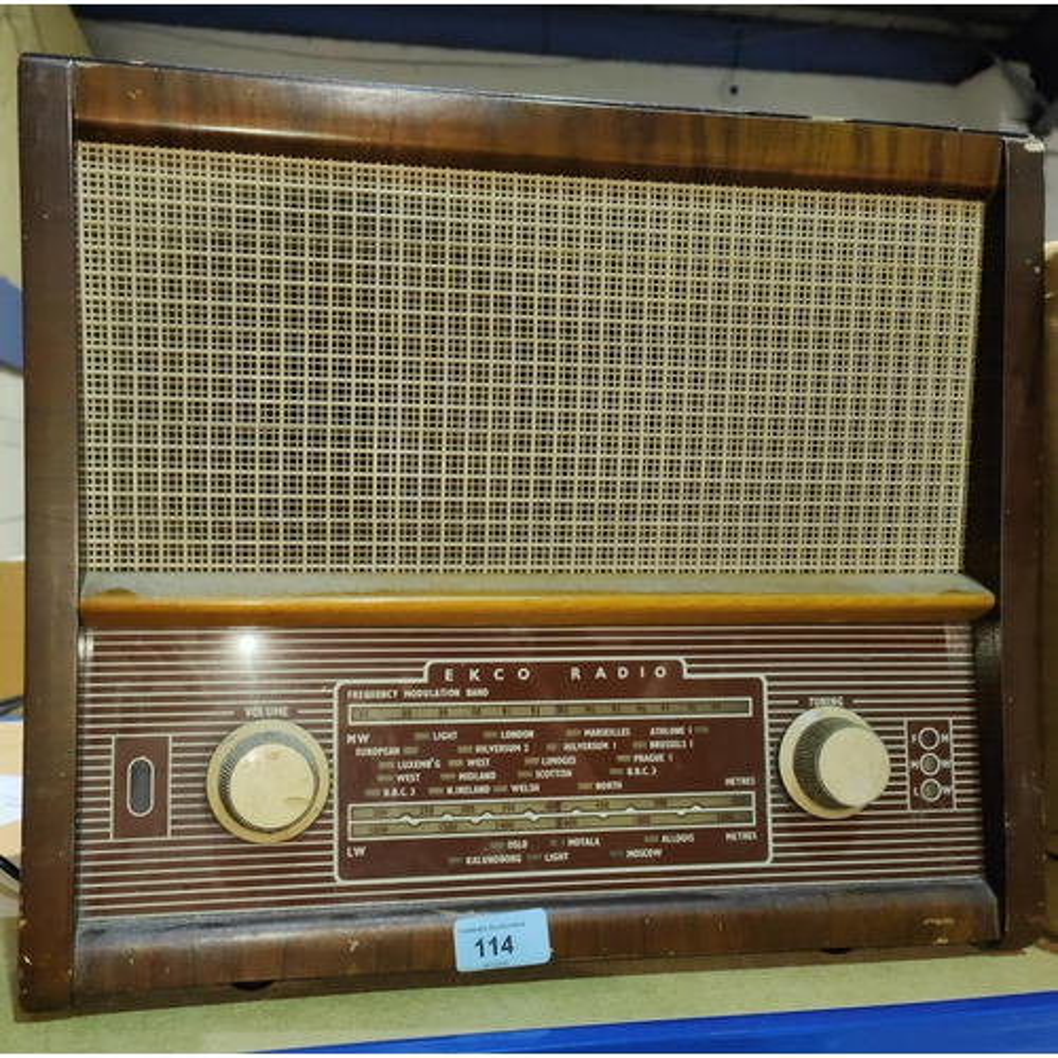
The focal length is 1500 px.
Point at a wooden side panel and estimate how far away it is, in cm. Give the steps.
Location: (51, 536)
Opposite edges: (51, 66), (51, 1006)
Apparent size = 1006 - 66 = 940 px
Real size: about 43.0 cm
Distance from the camera = focal length * real size / apparent size = 1500 * 43.0 / 940 = 68.6 cm
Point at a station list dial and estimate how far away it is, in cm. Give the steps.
Location: (549, 769)
Opposite edges: (337, 777), (764, 764)
Apparent size = sqrt((764 - 337)^2 + (777 - 764)^2) = 427 px
Real size: about 20.8 cm
Distance from the camera = focal length * real size / apparent size = 1500 * 20.8 / 427 = 73.1 cm
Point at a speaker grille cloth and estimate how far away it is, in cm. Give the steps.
Location: (515, 373)
Opposite edges: (83, 354), (965, 386)
Apparent size = sqrt((965 - 83)^2 + (386 - 354)^2) = 883 px
Real size: about 43.0 cm
Distance from the camera = focal length * real size / apparent size = 1500 * 43.0 / 883 = 73.0 cm
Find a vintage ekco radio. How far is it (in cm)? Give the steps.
Location: (519, 534)
Opposite edges: (28, 525), (1035, 542)
Apparent size = sqrt((1035 - 28)^2 + (542 - 525)^2) = 1007 px
Real size: about 48.8 cm
Distance from the camera = focal length * real size / apparent size = 1500 * 48.8 / 1007 = 72.7 cm
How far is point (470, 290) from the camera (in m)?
0.723
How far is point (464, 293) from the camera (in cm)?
72.3
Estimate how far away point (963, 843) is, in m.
0.765
